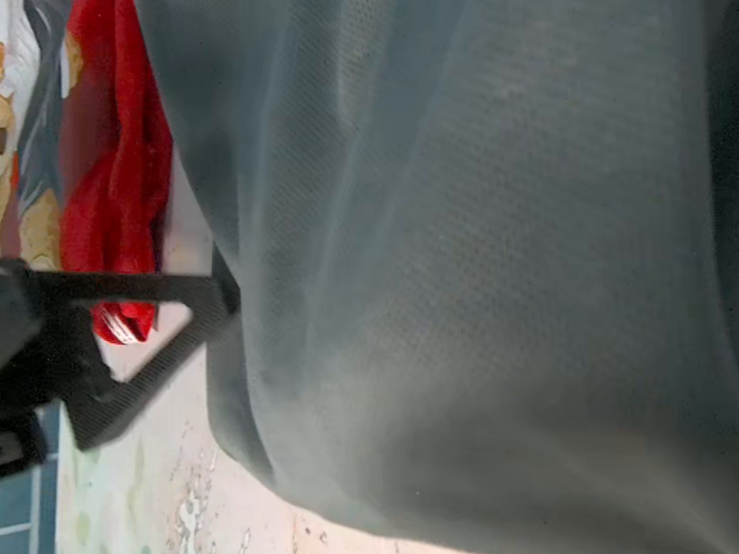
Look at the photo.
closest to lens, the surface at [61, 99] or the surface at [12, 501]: The surface at [61, 99].
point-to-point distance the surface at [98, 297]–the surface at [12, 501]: 0.53 meters.
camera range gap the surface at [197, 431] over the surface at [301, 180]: 0.16 meters.
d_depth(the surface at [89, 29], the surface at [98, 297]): 0.12 meters.
